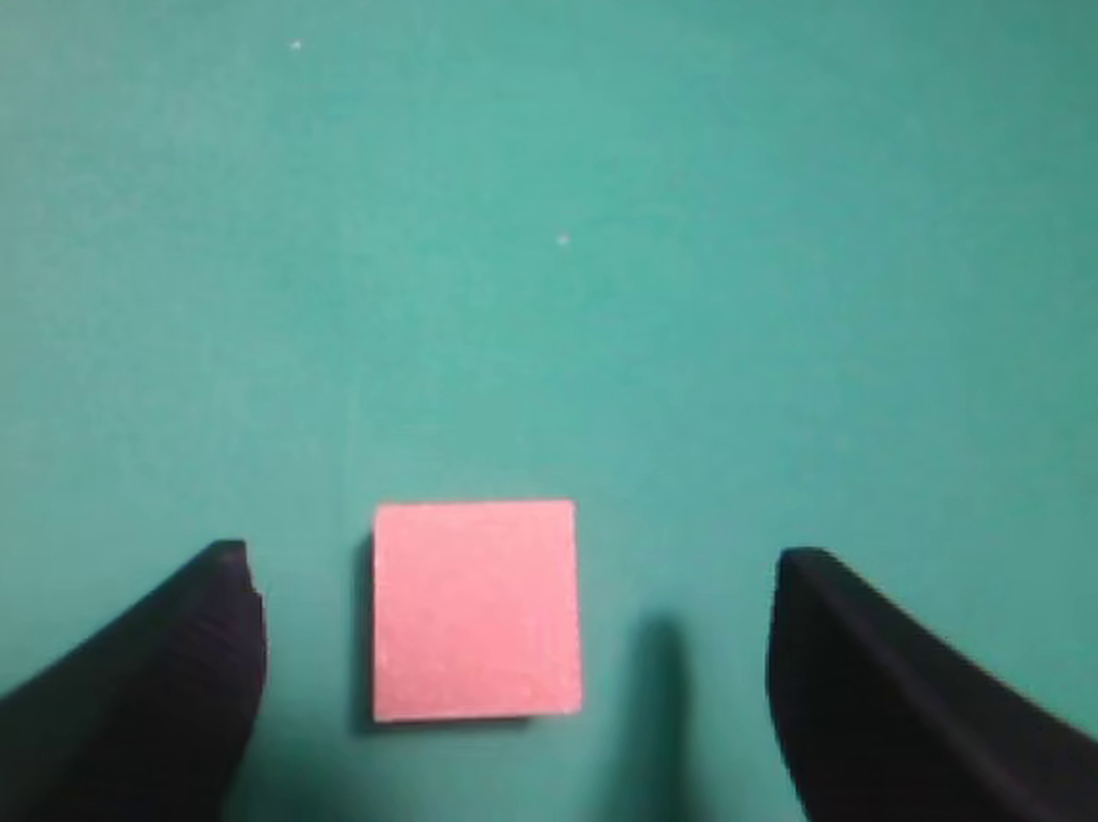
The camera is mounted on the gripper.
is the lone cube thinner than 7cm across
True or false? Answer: true
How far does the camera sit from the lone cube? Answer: 14.5cm
